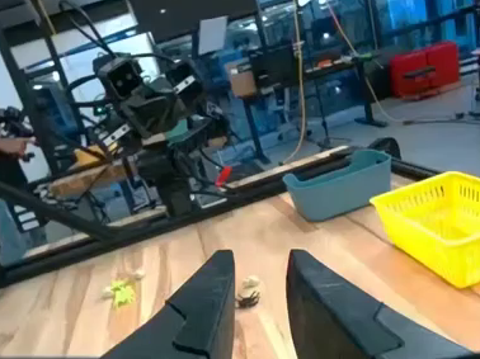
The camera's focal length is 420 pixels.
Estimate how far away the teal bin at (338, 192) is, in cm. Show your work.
Real size ≈ 14.6 cm
Edges: (294, 201), (390, 168)
Size in the image = √((390 - 294)² + (201 - 168)²) = 102 px
Distance from the camera = focal length × real size / size in the image = 420 × 14.6 / 102 = 60.1 cm
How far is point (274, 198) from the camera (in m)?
0.736
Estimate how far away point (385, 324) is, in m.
0.069
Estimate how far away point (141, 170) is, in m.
0.724
